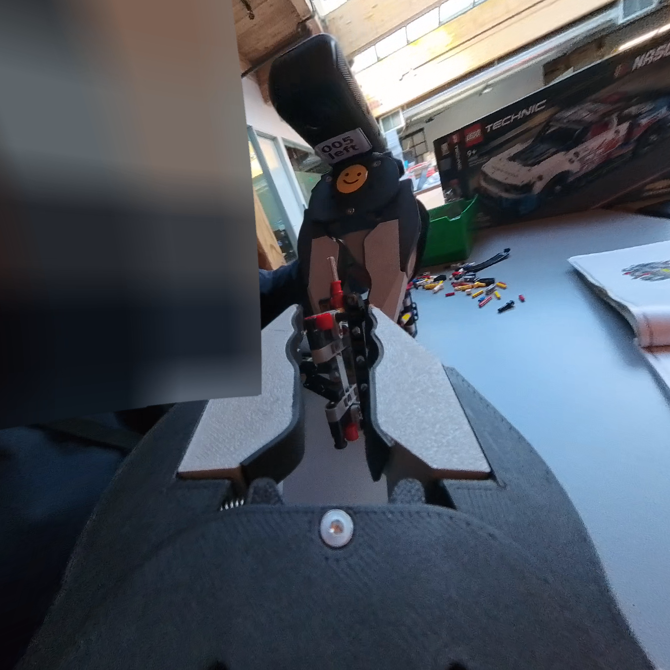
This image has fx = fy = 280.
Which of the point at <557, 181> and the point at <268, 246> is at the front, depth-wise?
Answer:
the point at <557, 181>
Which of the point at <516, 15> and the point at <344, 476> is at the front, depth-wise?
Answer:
the point at <344, 476>
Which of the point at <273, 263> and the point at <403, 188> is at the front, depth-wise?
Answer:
the point at <403, 188>
